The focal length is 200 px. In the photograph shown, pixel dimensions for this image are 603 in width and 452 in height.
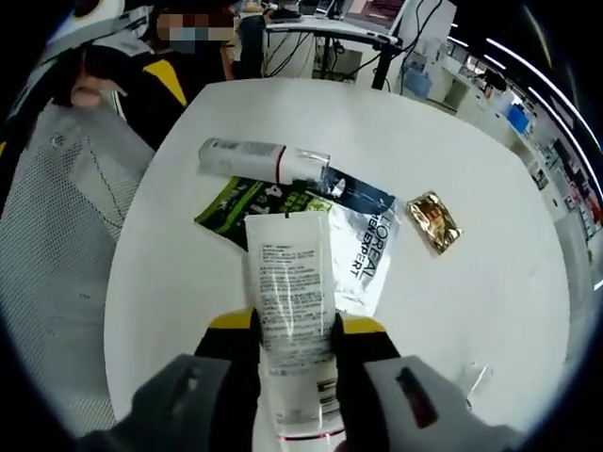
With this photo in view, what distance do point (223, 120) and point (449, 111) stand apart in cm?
375.4

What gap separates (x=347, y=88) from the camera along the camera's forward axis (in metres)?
0.318

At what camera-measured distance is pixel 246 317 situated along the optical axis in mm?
89

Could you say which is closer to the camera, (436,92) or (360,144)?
(360,144)

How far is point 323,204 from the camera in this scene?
0.165m

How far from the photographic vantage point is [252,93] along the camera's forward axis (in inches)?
10.96

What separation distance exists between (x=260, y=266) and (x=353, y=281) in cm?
6.9

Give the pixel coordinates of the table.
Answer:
(490, 310)

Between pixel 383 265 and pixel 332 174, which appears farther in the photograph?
pixel 332 174

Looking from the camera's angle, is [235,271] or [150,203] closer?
[235,271]

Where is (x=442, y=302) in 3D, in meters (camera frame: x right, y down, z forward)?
(0.126, 0.068, 0.132)

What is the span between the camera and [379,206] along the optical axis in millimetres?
171

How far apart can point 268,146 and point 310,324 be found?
5.57 inches

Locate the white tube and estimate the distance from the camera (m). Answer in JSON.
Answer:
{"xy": [290, 301], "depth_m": 0.105}

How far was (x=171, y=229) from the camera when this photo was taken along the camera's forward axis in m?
0.150

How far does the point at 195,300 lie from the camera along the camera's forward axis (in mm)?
124

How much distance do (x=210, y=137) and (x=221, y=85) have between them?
0.202m

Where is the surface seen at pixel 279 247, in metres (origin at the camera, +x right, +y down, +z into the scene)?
(-0.012, 0.013, 0.116)

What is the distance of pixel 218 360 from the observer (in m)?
0.056
